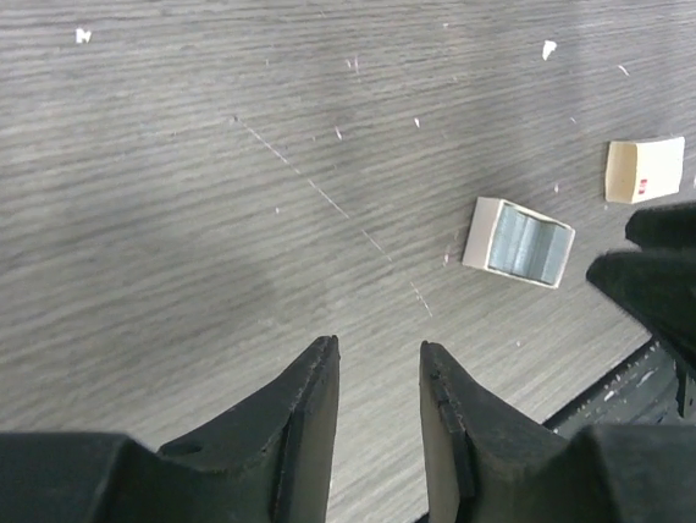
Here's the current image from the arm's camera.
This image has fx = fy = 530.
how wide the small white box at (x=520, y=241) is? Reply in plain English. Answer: The small white box at (x=520, y=241) is approximately 30 millimeters in width.
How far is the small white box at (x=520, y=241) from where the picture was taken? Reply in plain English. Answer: The depth of the small white box at (x=520, y=241) is 228 millimeters.
